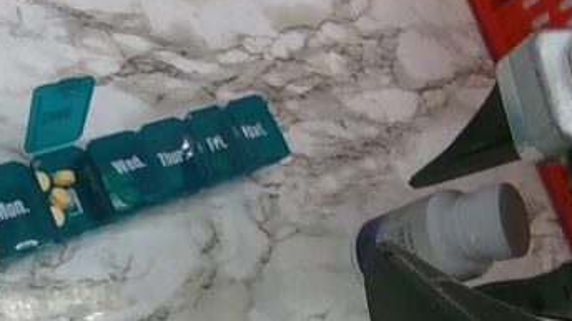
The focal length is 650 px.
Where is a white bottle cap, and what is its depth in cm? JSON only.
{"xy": [493, 220], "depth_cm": 31.6}
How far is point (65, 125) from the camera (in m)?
0.281
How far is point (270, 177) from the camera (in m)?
0.378
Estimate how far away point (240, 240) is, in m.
0.352
